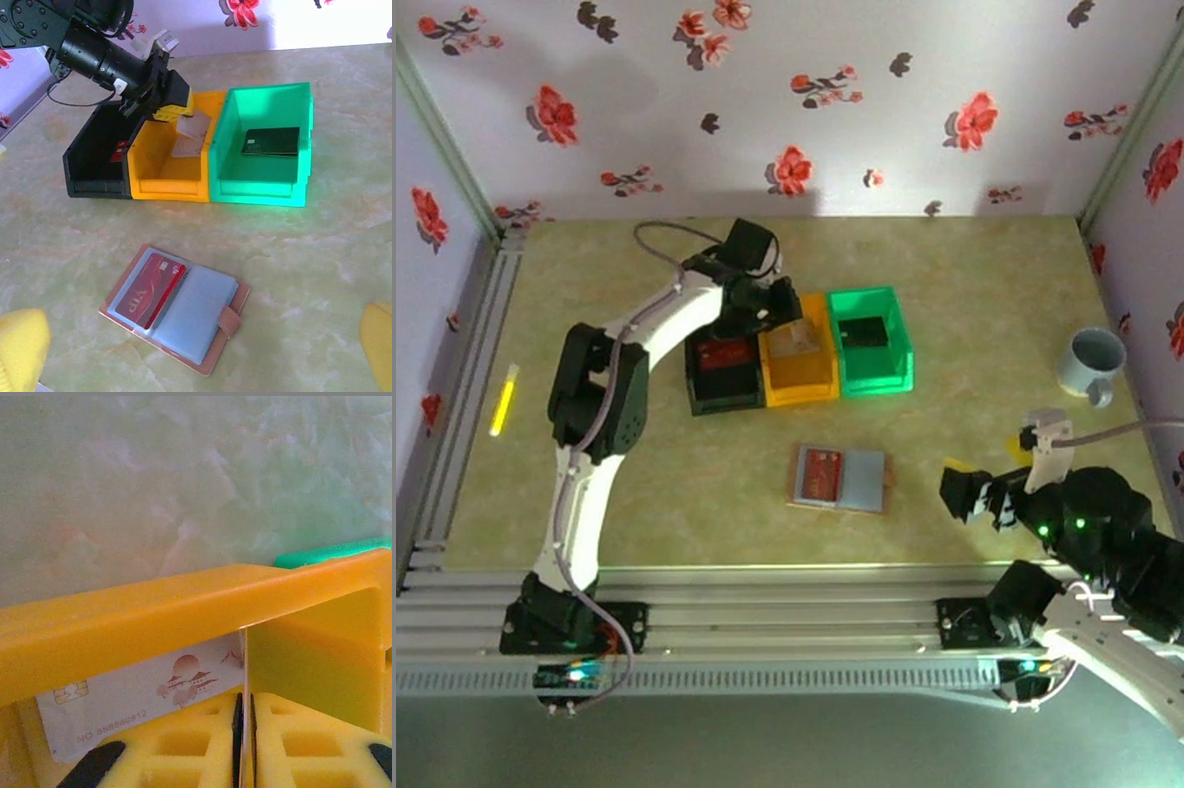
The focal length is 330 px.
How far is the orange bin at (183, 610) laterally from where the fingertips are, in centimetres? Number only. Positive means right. -1.2
